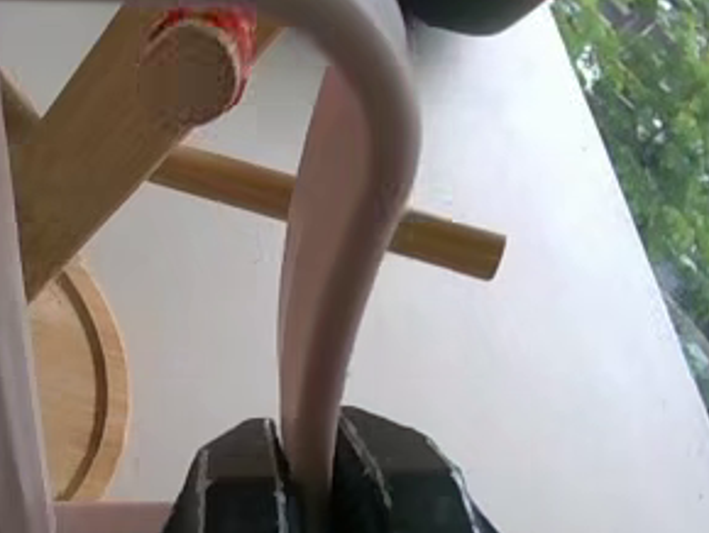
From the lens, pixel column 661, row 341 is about 49.2 cm away.
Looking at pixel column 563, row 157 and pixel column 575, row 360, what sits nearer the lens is pixel column 575, row 360.
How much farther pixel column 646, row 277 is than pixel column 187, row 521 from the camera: 43.6 cm.
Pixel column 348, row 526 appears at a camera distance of 7.8 cm.
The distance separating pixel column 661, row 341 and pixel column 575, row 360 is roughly 7.2 cm.
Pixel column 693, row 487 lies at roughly 45.3 cm from the camera.
